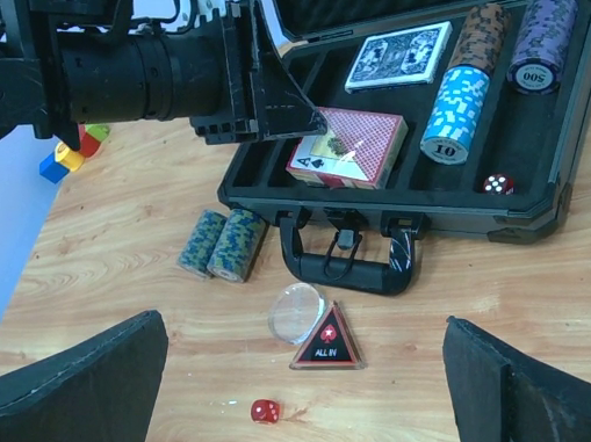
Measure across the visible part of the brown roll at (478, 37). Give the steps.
Real span ≈ 3.5 cm
Opposite edges: (462, 32), (502, 46)
Span in pixels = √((502 − 462)² + (46 − 32)²) = 42 px
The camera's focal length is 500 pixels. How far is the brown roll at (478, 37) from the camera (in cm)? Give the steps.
Distance = focal length × real span ÷ span in pixels = 500 × 3.5 ÷ 42 = 41.7 cm
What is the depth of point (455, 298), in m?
0.38
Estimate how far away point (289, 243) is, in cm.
46.1
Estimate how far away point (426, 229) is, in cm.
38.2
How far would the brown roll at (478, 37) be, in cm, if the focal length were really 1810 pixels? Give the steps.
Distance = focal length × real span ÷ span in pixels = 1810 × 3.5 ÷ 42 = 150.8 cm
